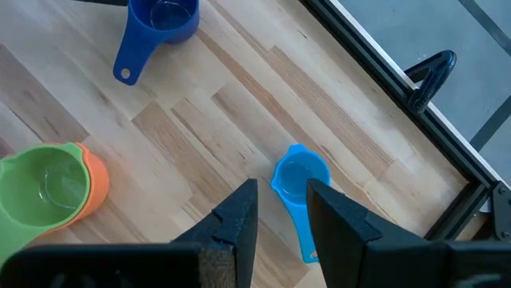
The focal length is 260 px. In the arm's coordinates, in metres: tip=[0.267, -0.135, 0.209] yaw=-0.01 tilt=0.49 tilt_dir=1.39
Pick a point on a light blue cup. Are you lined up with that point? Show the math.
Light blue cup: at (302, 166)
Where the gripper would land: (253, 182)
Gap right in the image ≈ 0.057 m
Gap up in the image ≈ 0.019 m
Image right, in the arm's axes = (cos(yaw), sin(yaw)) = (cos(-0.01), sin(-0.01)) = (1.000, -0.010)
Image up, in the arm's axes = (-sin(yaw), cos(yaw)) = (0.010, 1.000)
Move = gap right × image right + gap up × image up = 0.057 × (1.000, -0.010) + 0.019 × (0.010, 1.000) = (0.057, 0.018) m
Target = tip + move = (0.267, -0.135) + (0.057, 0.018) = (0.324, -0.117) m
Distance to move = √(0.057² + 0.018²) = 0.060 m
Lined up (within 0.02 m)? 0.060 ≥ 0.02, so no
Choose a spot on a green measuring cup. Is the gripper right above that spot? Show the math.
Green measuring cup: at (45, 181)
Where the gripper would land: (253, 182)
Gap right in the image ≈ -0.234 m
Gap up in the image ≈ 0.000 m
Image right, in the arm's axes = (cos(yaw), sin(yaw)) = (cos(-0.01), sin(-0.01)) = (1.000, -0.010)
Image up, in the arm's axes = (-sin(yaw), cos(yaw)) = (0.010, 1.000)
Move = gap right × image right + gap up × image up = -0.234 × (1.000, -0.010) + 0.000 × (0.010, 1.000) = (-0.234, 0.002) m
Target = tip + move = (0.267, -0.135) + (-0.234, 0.002) = (0.033, -0.133) m
Distance to move = √((-0.234)² + 0.002²) = 0.234 m
Lined up (within 0.02 m)? 0.234 ≥ 0.02, so no
